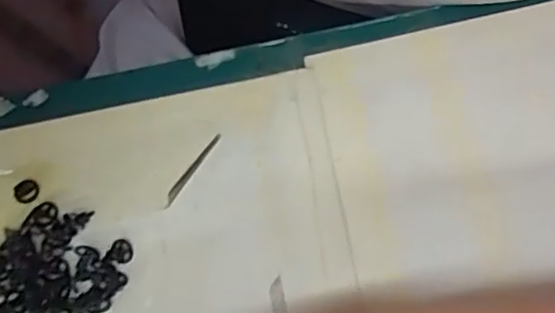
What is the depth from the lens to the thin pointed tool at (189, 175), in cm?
28.9
